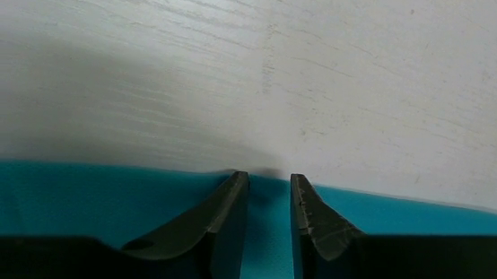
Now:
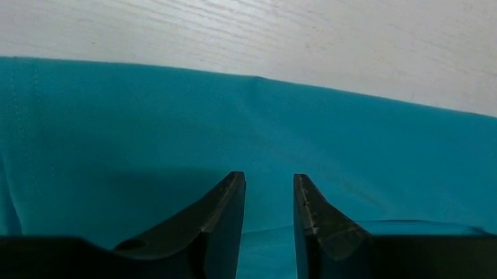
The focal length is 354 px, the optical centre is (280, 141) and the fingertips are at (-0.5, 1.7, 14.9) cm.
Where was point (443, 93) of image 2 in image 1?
[450, 174]
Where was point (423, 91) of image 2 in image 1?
[430, 173]
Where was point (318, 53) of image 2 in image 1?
[315, 140]
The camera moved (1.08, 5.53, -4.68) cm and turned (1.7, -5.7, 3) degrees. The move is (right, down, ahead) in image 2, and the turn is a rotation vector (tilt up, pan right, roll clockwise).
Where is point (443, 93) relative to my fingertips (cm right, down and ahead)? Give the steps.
Match in image 1: (450, 174)
Lens distortion: small
Corrected for the turn = (450, 174) rotated by (-1.7, 5.7, -3) degrees = (498, 176)
Disparity in y = 176 - 93 = 83 px
Pixels from centre = 176 - 141 = 35 px
Depth = (focal length * move down - pixels from centre * move ahead) / disparity = (354 * 5.53 - 35 * (-4.68)) / 83 = (1957.62 - (-163.8)) / 83 = 2121.42 / 83 = 25.6 cm
Right of the camera ~ 11.9 cm
Down from the camera ~ -3.5 cm
Offset = (right, down, depth) - fingertips = (11.9, -3.5, 25.6) - (-0.5, 1.7, 14.9) = (12.4, -5.2, 10.7) cm
Between the fingers? no
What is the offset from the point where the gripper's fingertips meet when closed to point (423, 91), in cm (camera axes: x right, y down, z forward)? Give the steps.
Match in image 1: (430, 173)
Lens distortion: small
Corrected for the turn = (430, 173) rotated by (-1.7, 5.7, -3) degrees = (476, 176)
Disparity in y = 176 - 91 = 85 px
Pixels from centre = 176 - 141 = 35 px
Depth = (focal length * move down - pixels from centre * move ahead) / disparity = (354 * 5.53 - 35 * (-4.68)) / 85 = (1957.62 - (-163.8)) / 85 = 2121.42 / 85 = 25.0 cm
Right of the camera ~ 10.2 cm
Down from the camera ~ -3.6 cm
Offset = (right, down, depth) - fingertips = (10.2, -3.6, 25.0) - (-0.5, 1.7, 14.9) = (10.7, -5.3, 10.1) cm
Between the fingers? no
